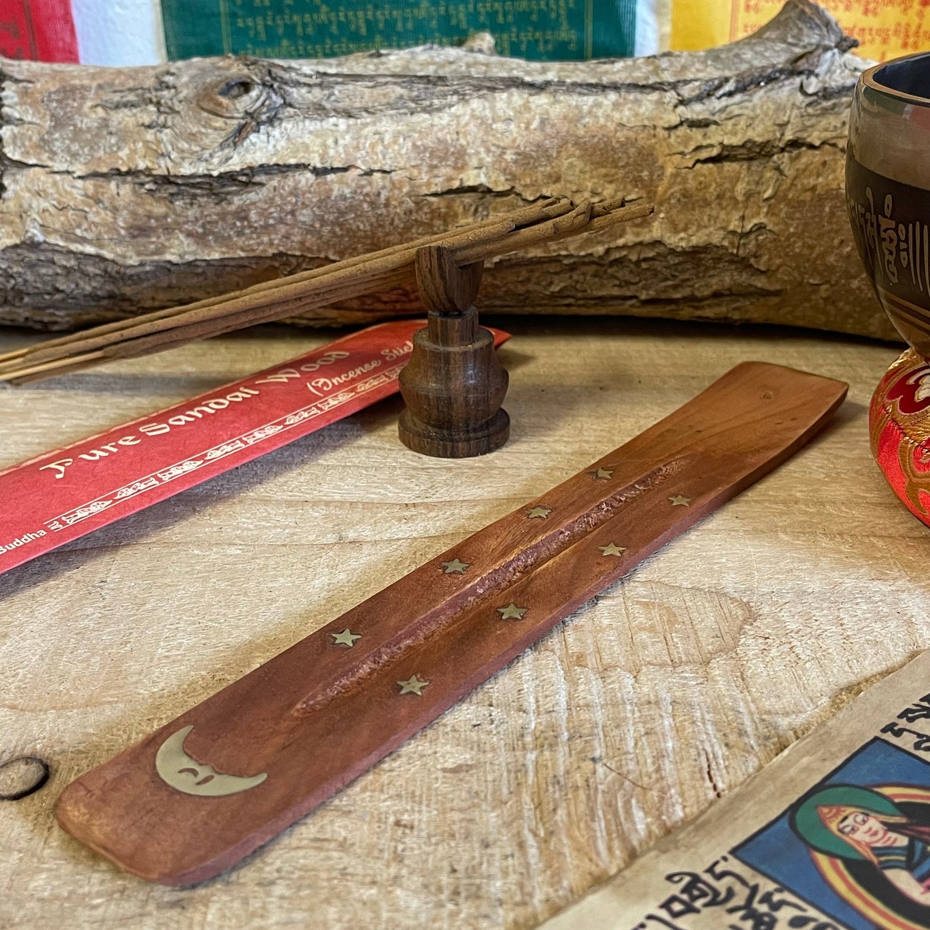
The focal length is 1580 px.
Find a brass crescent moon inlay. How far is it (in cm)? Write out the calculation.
Position in the image: (197, 771)
Edge pixels: (156, 754), (246, 790)
Size in pixels = √((246 − 156)² + (790 − 754)²) = 97 px
Real size ≈ 2.1 cm
Distance = focal length × real size ÷ size in pixels = 1580 × 2.1 ÷ 97 = 34.2 cm
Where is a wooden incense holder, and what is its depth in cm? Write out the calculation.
Position in the image: (430, 636)
Edge pixels: (96, 848), (827, 380)
Size in pixels = √((827 − 96)² + (848 − 380)²) = 868 px
Real size ≈ 20.2 cm
Distance = focal length × real size ÷ size in pixels = 1580 × 20.2 ÷ 868 = 36.8 cm
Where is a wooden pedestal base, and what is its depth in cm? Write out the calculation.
Position in the image: (452, 367)
Edge pixels: (441, 246), (457, 457)
Size in pixels = √((457 − 441)² + (457 − 246)²) = 212 px
Real size ≈ 6.1 cm
Distance = focal length × real size ÷ size in pixels = 1580 × 6.1 ÷ 212 = 45.5 cm
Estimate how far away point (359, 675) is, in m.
0.36
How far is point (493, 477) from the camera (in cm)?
45.7
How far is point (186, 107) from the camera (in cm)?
52.1
